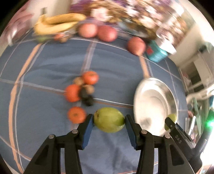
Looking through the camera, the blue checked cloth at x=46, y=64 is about 181 mm away.
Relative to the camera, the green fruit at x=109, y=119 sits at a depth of 98 mm.
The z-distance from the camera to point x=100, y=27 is 238 mm.
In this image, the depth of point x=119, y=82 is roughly 231 mm.
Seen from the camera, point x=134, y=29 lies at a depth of 274 mm.
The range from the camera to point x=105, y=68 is 232 mm.
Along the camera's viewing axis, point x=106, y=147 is 164 mm out.
